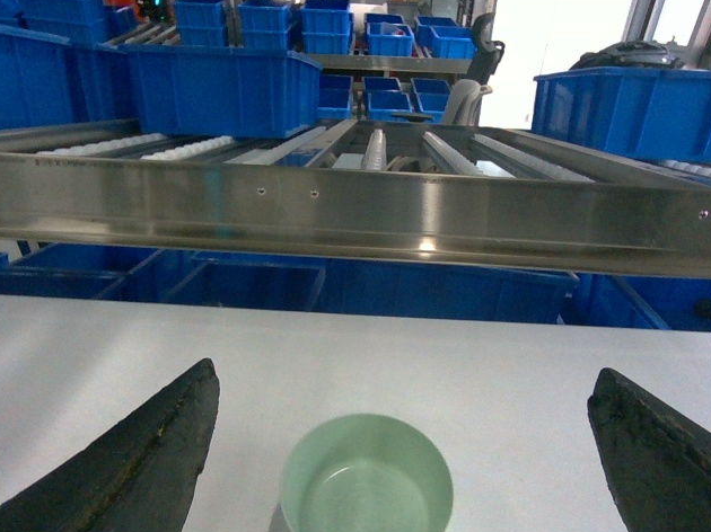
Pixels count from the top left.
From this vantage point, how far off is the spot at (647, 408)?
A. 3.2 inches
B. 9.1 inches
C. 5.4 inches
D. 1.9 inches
A. 3.2 inches
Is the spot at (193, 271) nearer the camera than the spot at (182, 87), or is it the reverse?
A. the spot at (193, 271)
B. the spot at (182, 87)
B. the spot at (182, 87)
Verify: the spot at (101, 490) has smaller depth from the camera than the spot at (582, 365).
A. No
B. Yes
B. Yes
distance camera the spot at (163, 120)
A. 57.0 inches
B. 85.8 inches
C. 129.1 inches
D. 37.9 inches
D. 37.9 inches
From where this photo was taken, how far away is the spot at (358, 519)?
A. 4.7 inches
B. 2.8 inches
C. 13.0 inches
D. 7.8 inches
C. 13.0 inches
